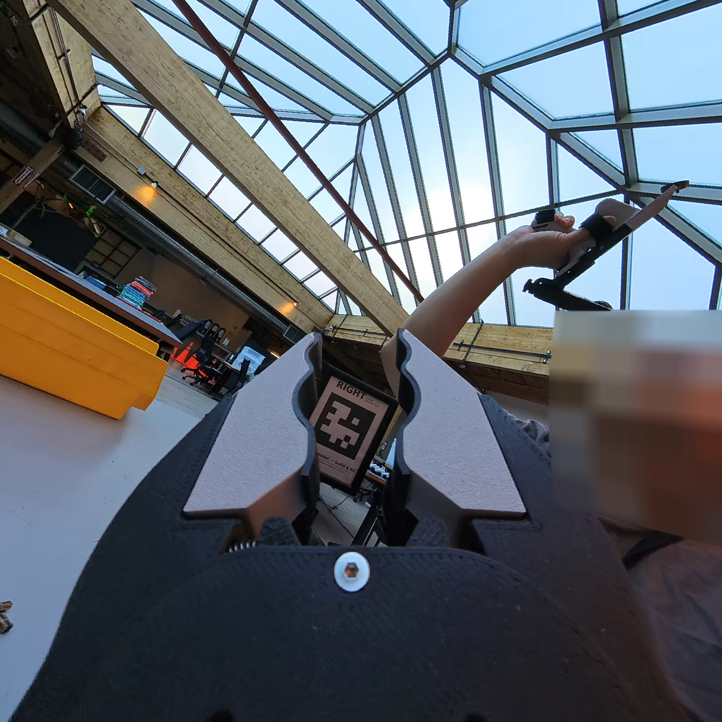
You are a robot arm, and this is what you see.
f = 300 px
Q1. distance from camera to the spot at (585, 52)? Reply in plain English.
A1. Measured from the camera, the spot at (585, 52) is 308 cm away.

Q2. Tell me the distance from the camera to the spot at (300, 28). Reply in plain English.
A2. The range from the camera to the spot at (300, 28) is 441 cm.

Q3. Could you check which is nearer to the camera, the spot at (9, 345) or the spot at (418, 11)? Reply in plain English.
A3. Of the spot at (418, 11) and the spot at (9, 345), the one nearer the lens is the spot at (9, 345).

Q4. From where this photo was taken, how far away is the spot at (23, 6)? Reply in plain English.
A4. Judging by eye, the spot at (23, 6) is 358 cm from the camera.

